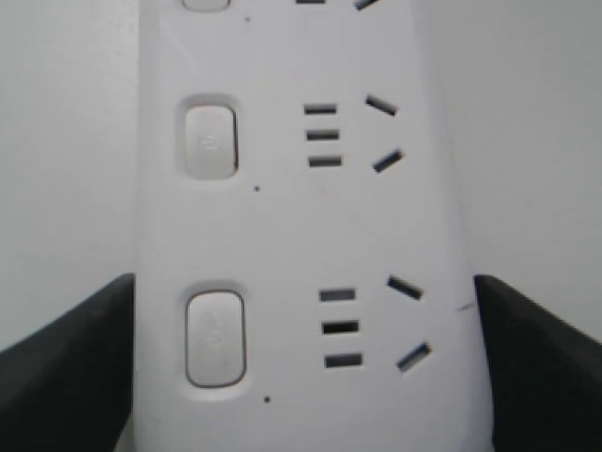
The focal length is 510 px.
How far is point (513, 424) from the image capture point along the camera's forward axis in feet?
0.357

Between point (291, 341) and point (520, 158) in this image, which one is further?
point (520, 158)

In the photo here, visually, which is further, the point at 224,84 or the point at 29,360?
the point at 224,84

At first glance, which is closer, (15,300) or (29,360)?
(29,360)

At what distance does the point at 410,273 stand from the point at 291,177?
33 mm

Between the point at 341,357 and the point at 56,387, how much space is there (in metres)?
0.053

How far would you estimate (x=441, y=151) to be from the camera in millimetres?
121

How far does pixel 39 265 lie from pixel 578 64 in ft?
0.551

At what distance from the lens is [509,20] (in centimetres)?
16.2

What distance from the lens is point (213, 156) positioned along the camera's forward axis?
114 mm

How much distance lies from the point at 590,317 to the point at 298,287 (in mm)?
88

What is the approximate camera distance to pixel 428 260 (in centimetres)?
11.4

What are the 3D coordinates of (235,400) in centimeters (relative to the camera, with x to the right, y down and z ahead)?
(-1.3, 3.4, 10.5)

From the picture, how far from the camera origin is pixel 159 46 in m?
0.119

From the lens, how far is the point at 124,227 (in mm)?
139

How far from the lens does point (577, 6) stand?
166mm

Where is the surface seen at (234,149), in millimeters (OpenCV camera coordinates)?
(-15, -17, 115)

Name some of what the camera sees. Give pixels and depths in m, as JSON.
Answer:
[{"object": "strip", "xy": [287, 231], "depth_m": 0.112}, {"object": "switch", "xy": [214, 337], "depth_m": 0.107}]
